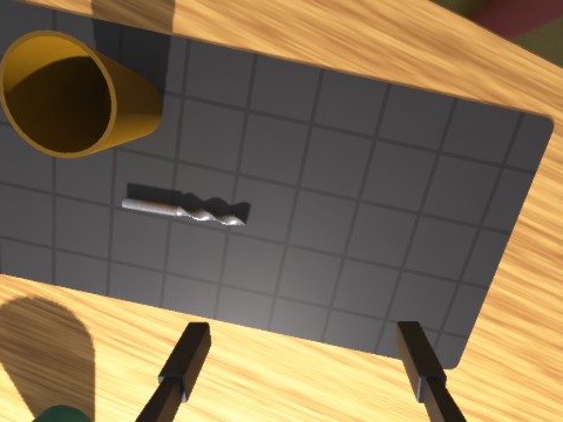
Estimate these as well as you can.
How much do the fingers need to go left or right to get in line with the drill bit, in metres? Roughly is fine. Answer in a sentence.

The arm's lateral step to align the jaws with the drill bit is 0.11 m left.

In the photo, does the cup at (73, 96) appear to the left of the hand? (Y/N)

Y

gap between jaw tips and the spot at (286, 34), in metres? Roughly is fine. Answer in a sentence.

The spot at (286, 34) is located 0.21 m from the end effector's fingertips.

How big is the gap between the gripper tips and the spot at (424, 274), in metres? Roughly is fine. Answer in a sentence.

From the fingertips, the distance to the spot at (424, 274) comes to 0.18 m.

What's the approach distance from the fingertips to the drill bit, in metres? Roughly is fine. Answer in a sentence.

In the pointing direction, the distance still to close between the jaws and the drill bit is 0.15 m.

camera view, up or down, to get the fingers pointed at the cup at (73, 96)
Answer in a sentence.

Going by the hand-eye camera, the hand must shift toward the cup at (73, 96) up.

